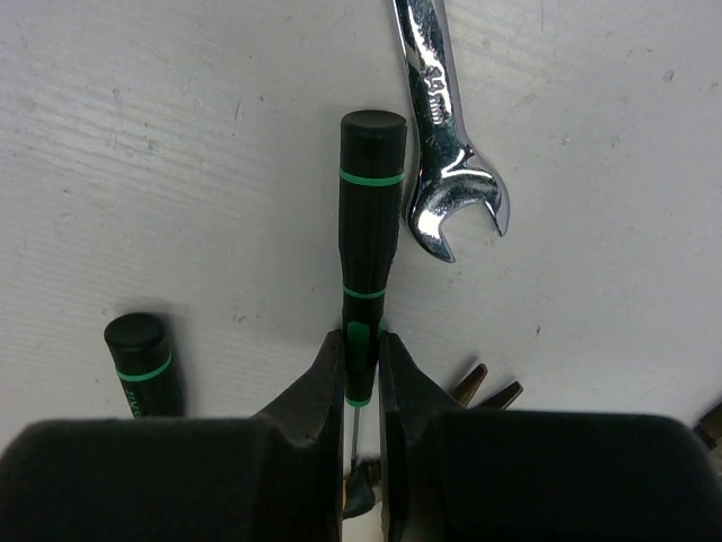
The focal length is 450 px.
Query: Tell me how far into the scene the surface at (37, 340) sits, measured from the camera.
A. 3.4 inches
B. 5.6 inches
C. 2.0 inches
D. 1.2 inches
Result: B. 5.6 inches
Query: Next, the distance between the surface at (368, 233) and the surface at (290, 32).
A. 5.5 inches
B. 9.0 inches
C. 2.0 inches
D. 3.3 inches
Result: C. 2.0 inches
Query: Estimate the camera's range to the surface at (260, 176).
A. 4.7 inches
B. 8.1 inches
Result: A. 4.7 inches
